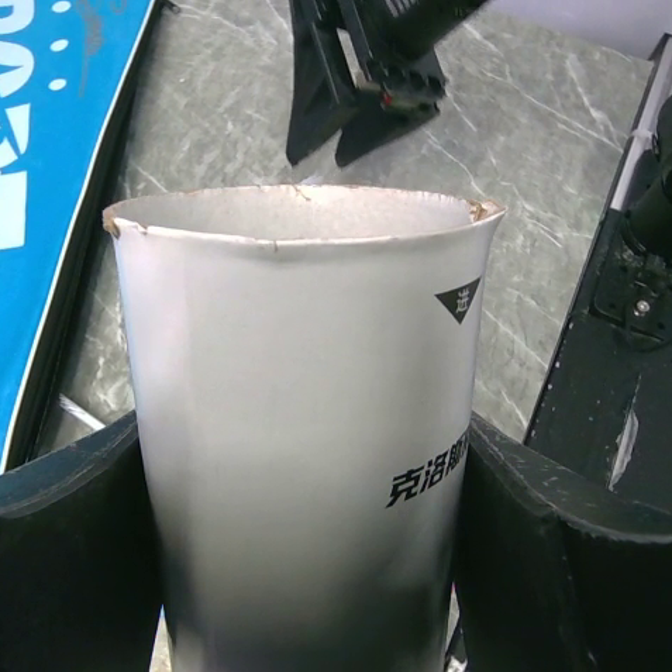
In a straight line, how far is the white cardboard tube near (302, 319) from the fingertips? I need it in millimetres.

Around 81mm

